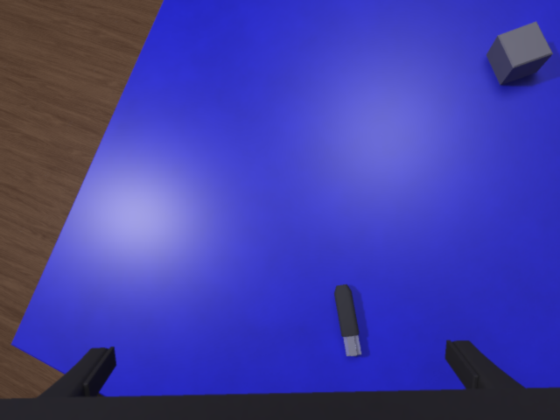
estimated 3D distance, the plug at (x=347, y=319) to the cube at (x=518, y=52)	24.5 centimeters.
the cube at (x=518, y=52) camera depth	30.3 centimeters.
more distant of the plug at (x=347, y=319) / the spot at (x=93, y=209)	The spot at (x=93, y=209).
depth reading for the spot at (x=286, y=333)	32.9 centimeters.
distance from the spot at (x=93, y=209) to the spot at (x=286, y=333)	22.1 centimeters.
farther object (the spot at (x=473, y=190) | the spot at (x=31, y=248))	The spot at (x=31, y=248).
